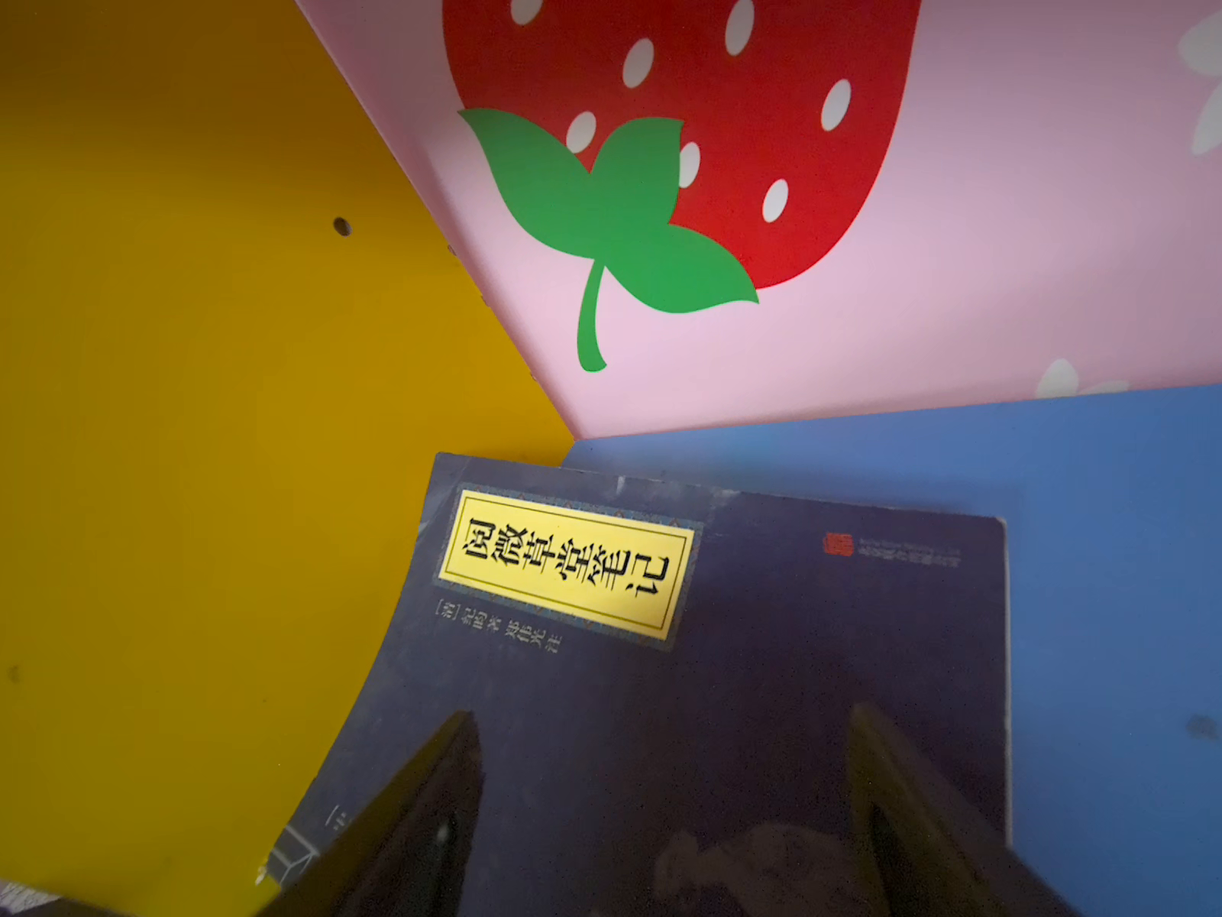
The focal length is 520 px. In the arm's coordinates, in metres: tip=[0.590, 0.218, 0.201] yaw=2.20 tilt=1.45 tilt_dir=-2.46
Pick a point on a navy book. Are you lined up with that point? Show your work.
Navy book: pixel (659, 632)
Where the gripper would land if lowered straight down: (719, 813)
Offset right in the image ≈ -0.008 m
Offset up in the image ≈ 0.038 m
Image right, in the arm's axes = (cos(yaw), sin(yaw)) = (cos(2.20), sin(2.20)) = (-0.589, 0.808)
Image up, in the arm's axes = (-sin(yaw), cos(yaw)) = (-0.808, -0.589)
Move = offset right · image right + offset up · image up = -0.008 · (-0.589, 0.808) + 0.038 · (-0.808, -0.589) = (-0.026, -0.029) m
Target = tip + move = (0.590, 0.218) + (-0.026, -0.029) = (0.564, 0.189) m
Distance to move = √((-0.026)² + (-0.029)²) = 0.039 m
Lined up (within 0.02 m)? 0.039 ≥ 0.02, so no
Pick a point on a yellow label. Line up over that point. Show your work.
Yellow label: pixel (598, 568)
Where the gripper would land if lowered straight down: (719, 813)
Offset right in the image ≈ -0.024 m
Offset up in the image ≈ 0.058 m
Image right, in the arm's axes = (cos(yaw), sin(yaw)) = (cos(2.20), sin(2.20)) = (-0.589, 0.808)
Image up, in the arm's axes = (-sin(yaw), cos(yaw)) = (-0.808, -0.589)
Move = offset right · image right + offset up · image up = -0.024 · (-0.589, 0.808) + 0.058 · (-0.808, -0.589) = (-0.033, -0.054) m
Target = tip + move = (0.590, 0.218) + (-0.033, -0.054) = (0.557, 0.164) m
Distance to move = √((-0.033)² + (-0.054)²) = 0.063 m
Lined up already (within 0.02 m)? 0.063 ≥ 0.02, so no
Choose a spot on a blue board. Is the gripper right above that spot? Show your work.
Blue board: pixel (1204, 513)
Where the gripper would land if lowered straight down: (719, 813)
Offset right in the image ≈ 0.123 m
Offset up in the image ≈ 0.040 m
Image right, in the arm's axes = (cos(yaw), sin(yaw)) = (cos(2.20), sin(2.20)) = (-0.589, 0.808)
Image up, in the arm's axes = (-sin(yaw), cos(yaw)) = (-0.808, -0.589)
Move = offset right · image right + offset up · image up = 0.123 · (-0.589, 0.808) + 0.040 · (-0.808, -0.589) = (-0.105, 0.076) m
Target = tip + move = (0.590, 0.218) + (-0.105, 0.076) = (0.485, 0.294) m
Distance to move = √((-0.105)² + 0.076²) = 0.130 m
Lined up (within 0.02 m)? 0.130 ≥ 0.02, so no
